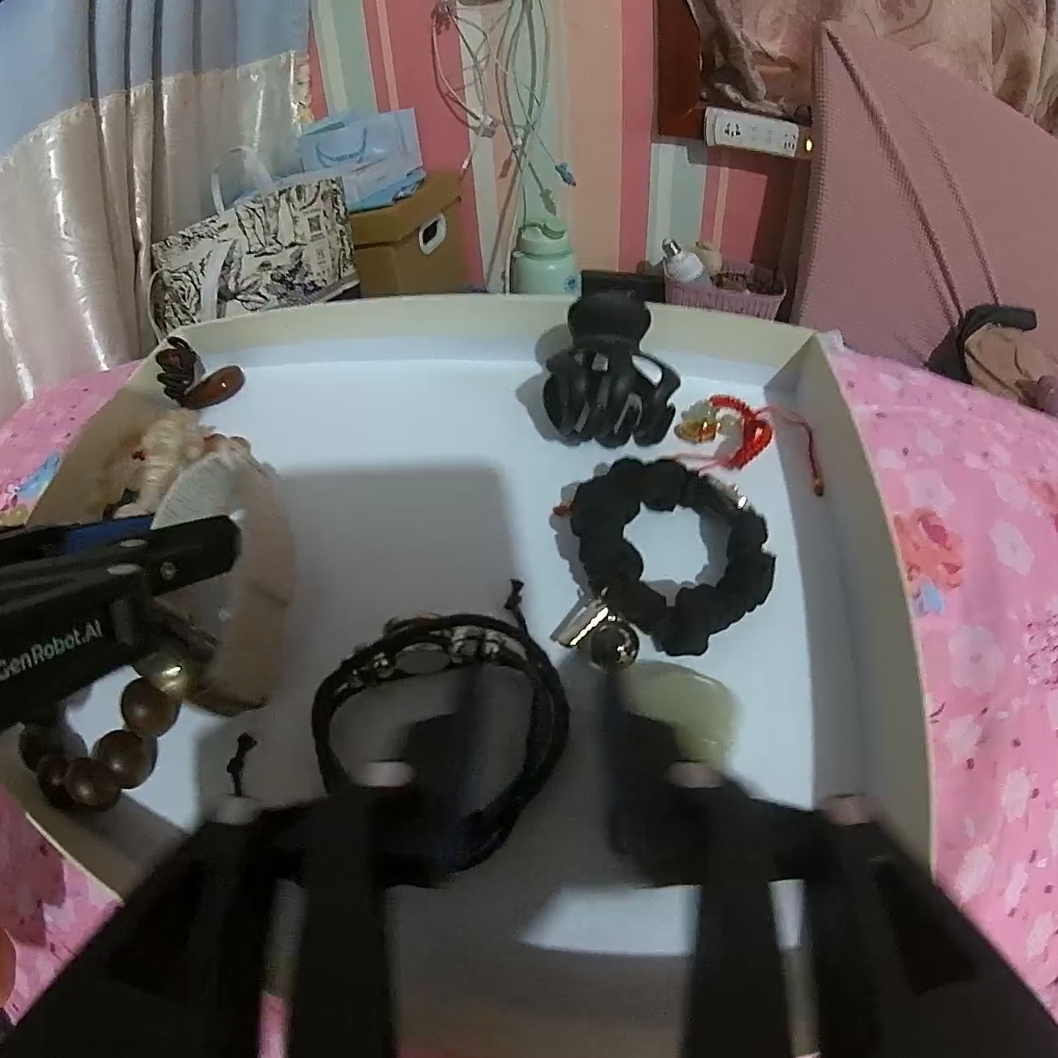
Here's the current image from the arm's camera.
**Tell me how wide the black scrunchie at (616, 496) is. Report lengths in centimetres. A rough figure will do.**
6

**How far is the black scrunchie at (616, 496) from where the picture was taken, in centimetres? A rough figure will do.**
15

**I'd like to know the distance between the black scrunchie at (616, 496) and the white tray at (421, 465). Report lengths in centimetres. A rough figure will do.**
8

